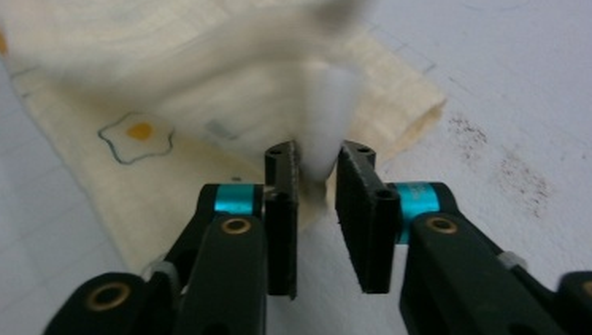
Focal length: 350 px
Between the spot at pixel (311, 269) and the spot at pixel (437, 180), the lens is nearest to the spot at pixel (311, 269).
The spot at pixel (405, 188) appears at a camera distance of 83 millimetres.
Depth comparison of the spot at pixel (532, 16) and the spot at pixel (165, 78): the farther is the spot at pixel (532, 16).
From the viewpoint of this photo, the spot at pixel (518, 78) is 183 millimetres away.
